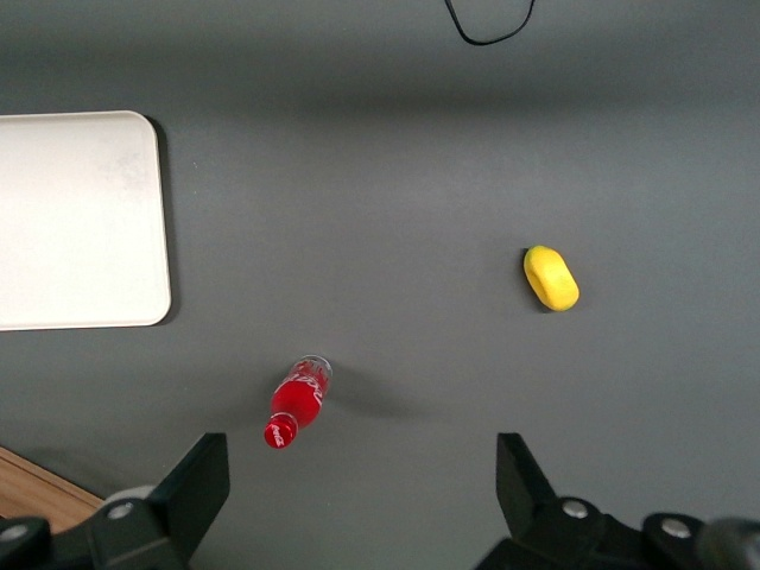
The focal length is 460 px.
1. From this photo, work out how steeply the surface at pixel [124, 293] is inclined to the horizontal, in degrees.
1
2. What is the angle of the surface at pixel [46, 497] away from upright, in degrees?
3
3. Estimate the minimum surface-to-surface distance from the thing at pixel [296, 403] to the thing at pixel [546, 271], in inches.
11
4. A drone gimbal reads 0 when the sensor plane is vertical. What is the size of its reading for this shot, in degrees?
84
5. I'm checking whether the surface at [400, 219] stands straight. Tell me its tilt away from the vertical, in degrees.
90
